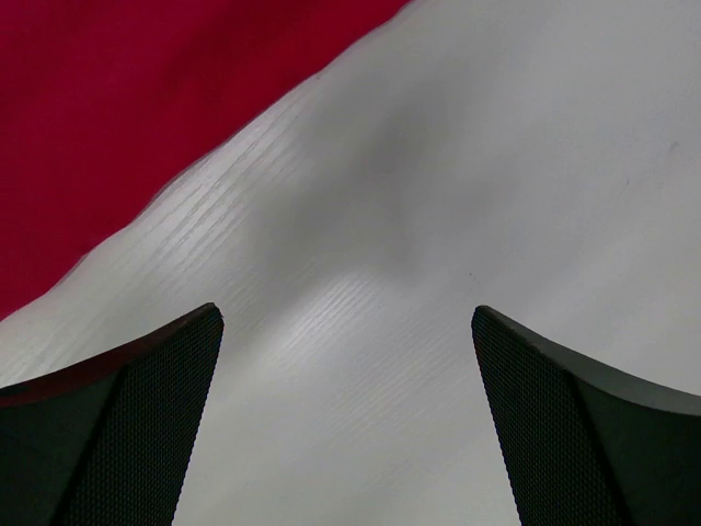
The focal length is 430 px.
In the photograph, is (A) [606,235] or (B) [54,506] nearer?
(B) [54,506]

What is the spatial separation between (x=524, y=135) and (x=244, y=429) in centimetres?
21.3

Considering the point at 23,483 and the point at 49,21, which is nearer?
the point at 23,483

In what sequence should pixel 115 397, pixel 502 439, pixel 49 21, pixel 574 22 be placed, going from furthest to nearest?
pixel 574 22
pixel 49 21
pixel 502 439
pixel 115 397

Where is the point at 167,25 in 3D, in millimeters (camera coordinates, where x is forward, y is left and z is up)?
(175, 76, 98)

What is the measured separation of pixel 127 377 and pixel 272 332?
0.134 metres

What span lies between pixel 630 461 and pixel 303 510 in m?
0.236

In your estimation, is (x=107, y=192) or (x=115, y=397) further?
(x=107, y=192)

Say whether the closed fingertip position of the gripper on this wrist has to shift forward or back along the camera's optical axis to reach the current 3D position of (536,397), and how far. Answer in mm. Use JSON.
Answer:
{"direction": "back", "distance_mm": 48}

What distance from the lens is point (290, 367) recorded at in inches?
9.04

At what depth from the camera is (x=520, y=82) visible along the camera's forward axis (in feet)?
0.653

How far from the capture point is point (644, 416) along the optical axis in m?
0.064

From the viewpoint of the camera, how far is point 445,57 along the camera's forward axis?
0.193m

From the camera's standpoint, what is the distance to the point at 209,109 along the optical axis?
0.612ft

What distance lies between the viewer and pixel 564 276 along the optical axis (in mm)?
229

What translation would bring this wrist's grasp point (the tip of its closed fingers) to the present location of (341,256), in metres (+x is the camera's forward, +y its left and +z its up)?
(0.066, 0.003, 0.021)

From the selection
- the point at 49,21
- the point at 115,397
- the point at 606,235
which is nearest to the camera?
the point at 115,397

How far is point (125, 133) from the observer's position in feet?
0.609

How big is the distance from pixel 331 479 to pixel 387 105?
0.689 feet

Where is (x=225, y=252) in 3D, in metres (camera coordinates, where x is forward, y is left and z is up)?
(0.209, 0.062, 0.005)

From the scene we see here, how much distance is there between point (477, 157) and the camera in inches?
8.15

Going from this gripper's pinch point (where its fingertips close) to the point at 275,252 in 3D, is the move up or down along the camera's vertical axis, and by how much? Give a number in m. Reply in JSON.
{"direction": "up", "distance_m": 0.023}

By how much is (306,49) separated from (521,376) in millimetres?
156

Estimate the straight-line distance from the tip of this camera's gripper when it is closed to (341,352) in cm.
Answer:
8.6

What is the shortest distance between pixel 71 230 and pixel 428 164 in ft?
0.557

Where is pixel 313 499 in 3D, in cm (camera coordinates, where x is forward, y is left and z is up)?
(25.6, 2.3, -14.2)

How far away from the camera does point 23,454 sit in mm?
62
